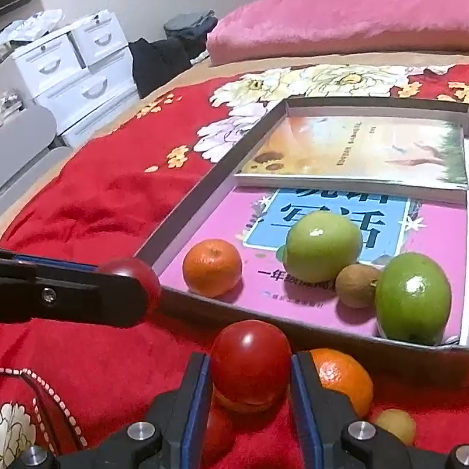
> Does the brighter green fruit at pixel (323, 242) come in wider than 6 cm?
no
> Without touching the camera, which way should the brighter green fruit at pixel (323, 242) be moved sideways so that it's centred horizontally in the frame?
left
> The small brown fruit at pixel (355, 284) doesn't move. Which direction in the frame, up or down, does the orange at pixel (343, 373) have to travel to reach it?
up
